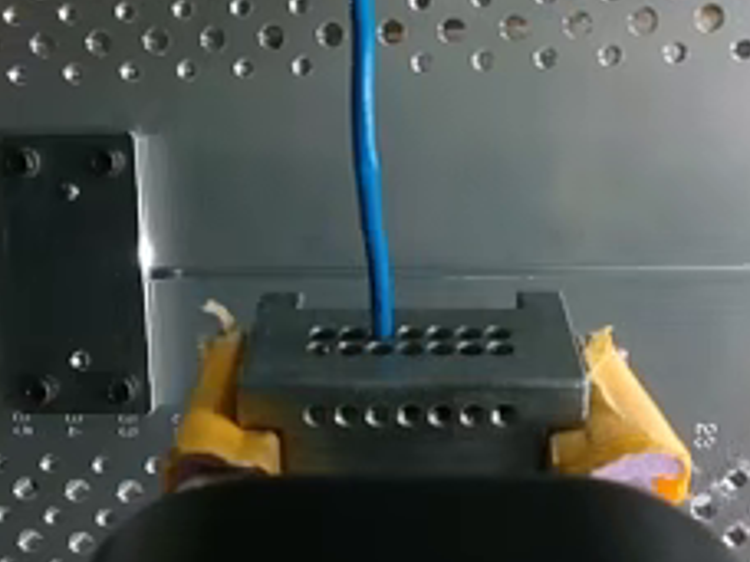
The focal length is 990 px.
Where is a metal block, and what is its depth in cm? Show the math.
Pixel: (70, 202)
Opposite edges: (66, 138), (79, 408)
Size in pixels = sqrt((79 - 66)^2 + (408 - 138)^2) = 270 px
True size ≈ 9.5 cm
Distance = focal length * true size / size in pixels = 990 * 9.5 / 270 = 34.8 cm
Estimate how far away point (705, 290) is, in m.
0.32
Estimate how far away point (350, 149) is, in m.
0.33
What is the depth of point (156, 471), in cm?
35.7
